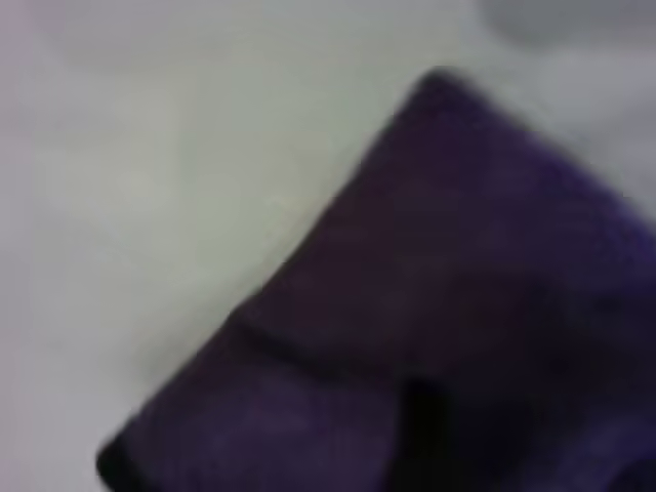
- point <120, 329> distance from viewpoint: 16.0cm.
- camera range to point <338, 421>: 13.8cm.
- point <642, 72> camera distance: 11.7cm.
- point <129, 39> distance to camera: 13.6cm.
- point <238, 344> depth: 14.3cm.
